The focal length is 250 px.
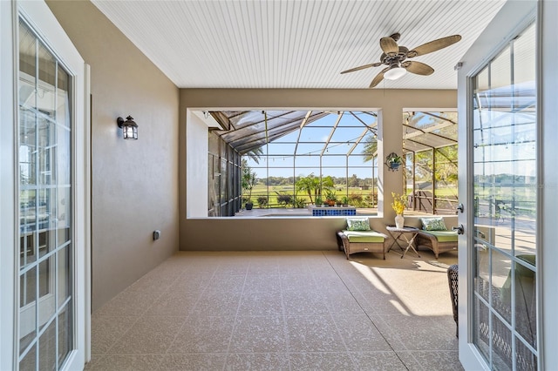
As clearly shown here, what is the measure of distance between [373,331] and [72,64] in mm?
2892

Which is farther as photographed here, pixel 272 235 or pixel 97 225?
pixel 272 235

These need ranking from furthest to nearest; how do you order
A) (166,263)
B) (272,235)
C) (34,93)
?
1. (272,235)
2. (166,263)
3. (34,93)

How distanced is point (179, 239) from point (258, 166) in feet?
20.9

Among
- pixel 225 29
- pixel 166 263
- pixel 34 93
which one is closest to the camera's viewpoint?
pixel 34 93

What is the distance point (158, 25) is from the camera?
9.32ft

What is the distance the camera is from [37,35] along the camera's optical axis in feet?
3.76

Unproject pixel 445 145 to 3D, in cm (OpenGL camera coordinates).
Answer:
(514, 123, -782)

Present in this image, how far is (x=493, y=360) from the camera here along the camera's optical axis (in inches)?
56.1

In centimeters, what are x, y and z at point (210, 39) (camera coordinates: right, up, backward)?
(-84, 179, -310)

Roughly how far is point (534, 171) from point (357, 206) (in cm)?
976

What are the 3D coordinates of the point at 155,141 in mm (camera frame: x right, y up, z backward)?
(-1833, 654, -3752)

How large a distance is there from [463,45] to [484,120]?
8.69 ft

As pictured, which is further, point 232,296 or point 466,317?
point 232,296

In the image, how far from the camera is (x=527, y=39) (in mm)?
1155

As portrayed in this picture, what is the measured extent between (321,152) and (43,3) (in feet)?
31.5

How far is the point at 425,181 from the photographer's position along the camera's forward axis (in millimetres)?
8938

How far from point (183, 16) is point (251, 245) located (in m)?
3.56

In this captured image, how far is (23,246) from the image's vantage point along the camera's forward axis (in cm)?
109

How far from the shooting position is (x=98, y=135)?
99.8 inches

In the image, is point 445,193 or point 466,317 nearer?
point 466,317

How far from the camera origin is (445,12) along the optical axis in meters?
2.69

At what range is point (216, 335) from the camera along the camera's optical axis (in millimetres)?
2064
